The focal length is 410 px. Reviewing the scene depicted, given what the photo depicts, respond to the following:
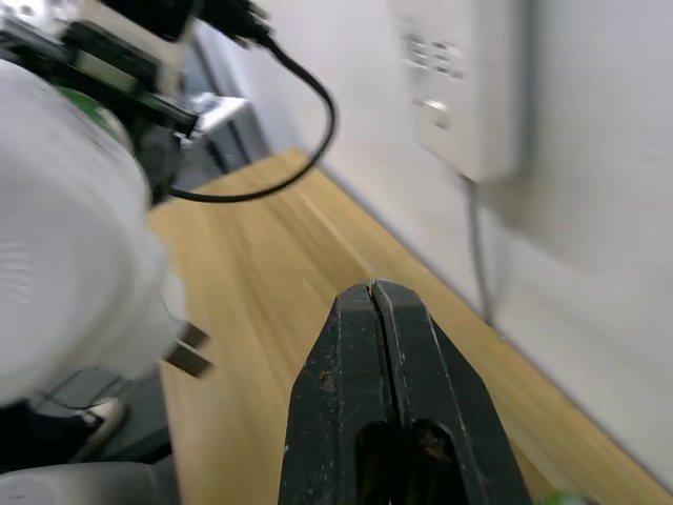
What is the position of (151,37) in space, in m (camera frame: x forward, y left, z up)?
(0.167, 0.076, 0.087)

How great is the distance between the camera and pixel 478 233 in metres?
0.341

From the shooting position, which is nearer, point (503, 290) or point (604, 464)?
point (604, 464)

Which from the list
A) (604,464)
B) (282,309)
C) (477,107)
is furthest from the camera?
(282,309)

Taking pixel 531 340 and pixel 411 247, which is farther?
pixel 411 247

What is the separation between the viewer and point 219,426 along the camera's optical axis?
35.1 centimetres

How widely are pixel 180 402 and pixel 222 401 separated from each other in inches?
1.65

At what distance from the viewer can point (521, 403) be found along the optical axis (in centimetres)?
31.5

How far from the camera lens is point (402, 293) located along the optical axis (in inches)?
3.31

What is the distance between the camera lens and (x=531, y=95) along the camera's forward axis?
0.210 meters

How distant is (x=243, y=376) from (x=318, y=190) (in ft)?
1.005

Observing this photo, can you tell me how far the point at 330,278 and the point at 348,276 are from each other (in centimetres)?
2.0

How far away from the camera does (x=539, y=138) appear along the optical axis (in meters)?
0.232

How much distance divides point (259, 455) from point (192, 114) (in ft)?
0.868

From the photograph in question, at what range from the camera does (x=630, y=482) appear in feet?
0.869

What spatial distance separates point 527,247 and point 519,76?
133 millimetres

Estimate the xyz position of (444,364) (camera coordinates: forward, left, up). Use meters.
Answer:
(0.068, -0.018, -0.019)

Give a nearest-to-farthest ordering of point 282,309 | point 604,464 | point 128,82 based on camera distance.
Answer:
point 128,82
point 604,464
point 282,309

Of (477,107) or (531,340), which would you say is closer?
(477,107)

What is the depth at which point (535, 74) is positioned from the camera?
8.03 inches

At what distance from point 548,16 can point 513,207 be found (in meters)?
0.122

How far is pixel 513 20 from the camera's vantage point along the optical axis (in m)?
0.180

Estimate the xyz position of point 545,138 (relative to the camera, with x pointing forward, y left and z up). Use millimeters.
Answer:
(230, -116, 63)
